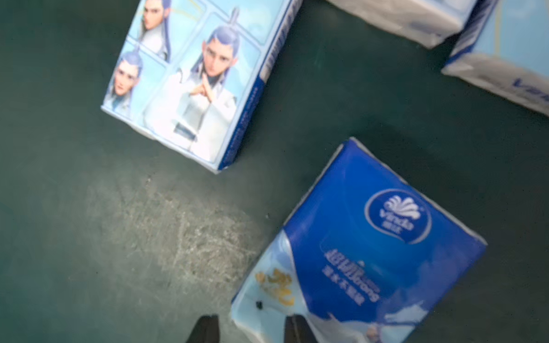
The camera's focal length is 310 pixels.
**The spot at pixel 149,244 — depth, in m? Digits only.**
0.144

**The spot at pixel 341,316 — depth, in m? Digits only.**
0.108

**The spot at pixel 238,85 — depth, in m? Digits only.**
0.110

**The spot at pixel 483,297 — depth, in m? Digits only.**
0.135

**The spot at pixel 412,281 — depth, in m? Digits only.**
0.106

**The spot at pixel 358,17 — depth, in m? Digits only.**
0.133

